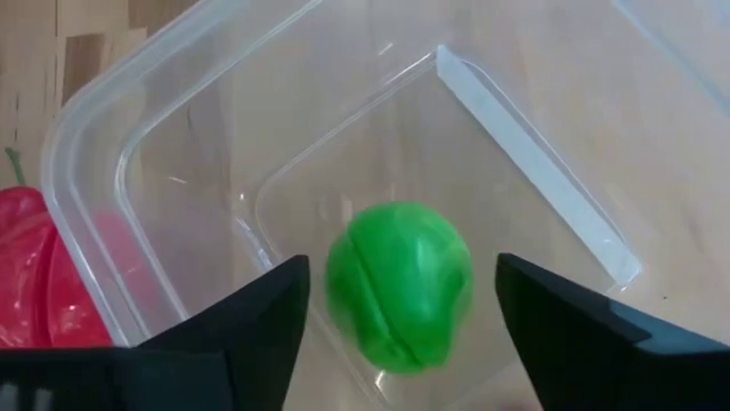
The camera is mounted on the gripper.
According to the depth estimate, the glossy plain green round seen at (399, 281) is 10 centimetres from the camera.
